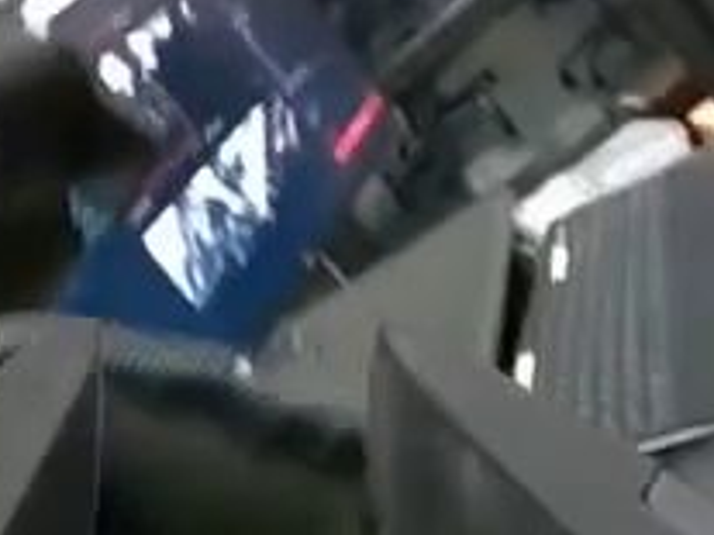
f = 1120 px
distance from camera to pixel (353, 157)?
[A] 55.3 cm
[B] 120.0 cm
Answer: B
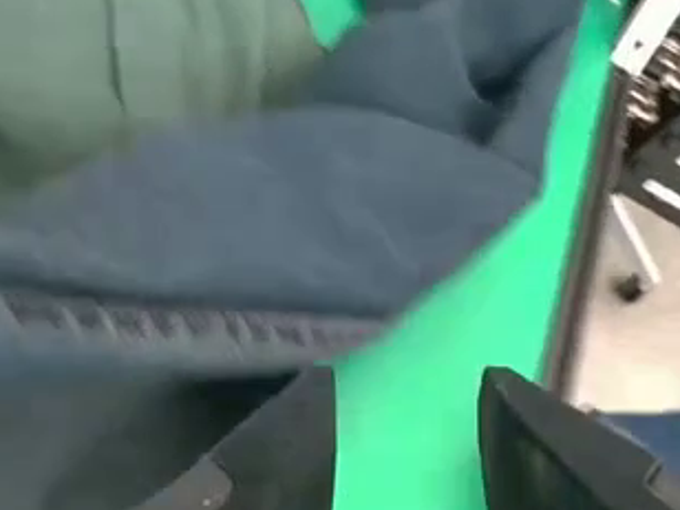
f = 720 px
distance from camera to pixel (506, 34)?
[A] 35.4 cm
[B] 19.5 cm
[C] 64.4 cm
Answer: A
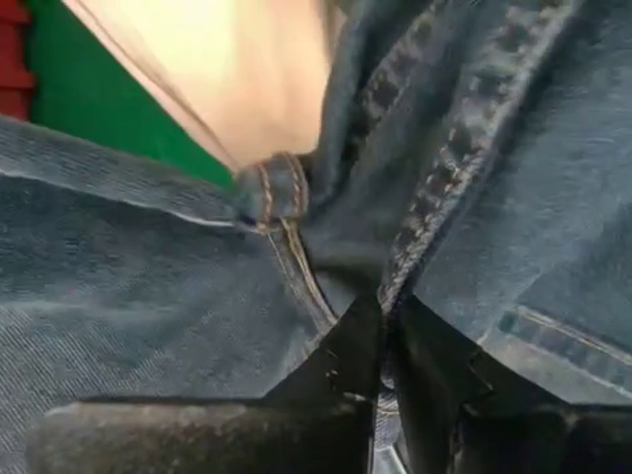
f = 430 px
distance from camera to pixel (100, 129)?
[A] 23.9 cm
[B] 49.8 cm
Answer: A
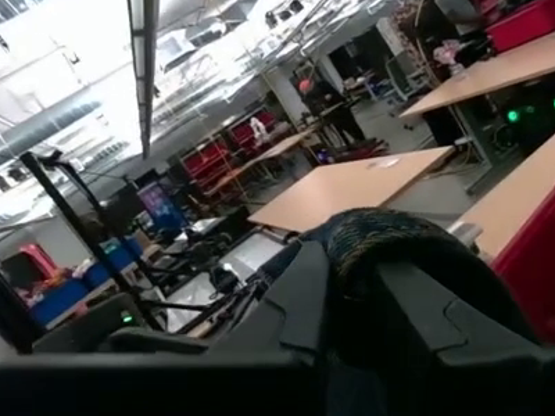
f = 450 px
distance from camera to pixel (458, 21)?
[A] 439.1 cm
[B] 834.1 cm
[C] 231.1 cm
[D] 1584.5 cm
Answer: A
